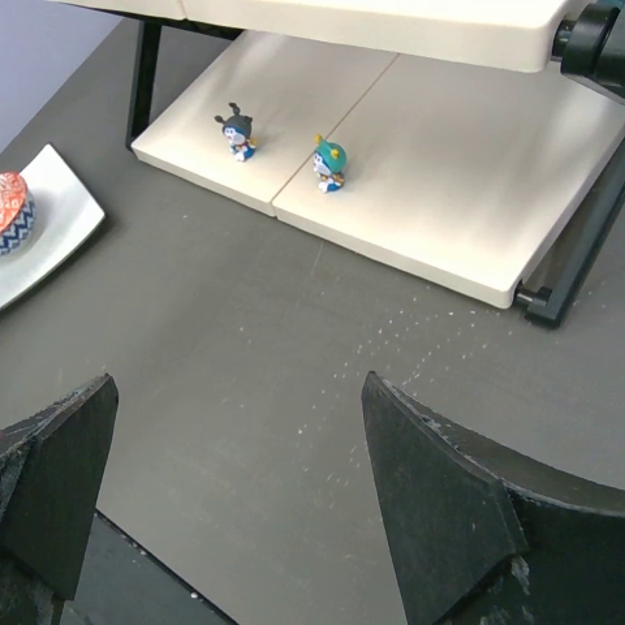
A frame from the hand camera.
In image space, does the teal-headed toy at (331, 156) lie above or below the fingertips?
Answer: above
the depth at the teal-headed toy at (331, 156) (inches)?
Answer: 17.1in
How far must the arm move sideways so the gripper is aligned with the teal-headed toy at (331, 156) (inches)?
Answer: right: 2.9in
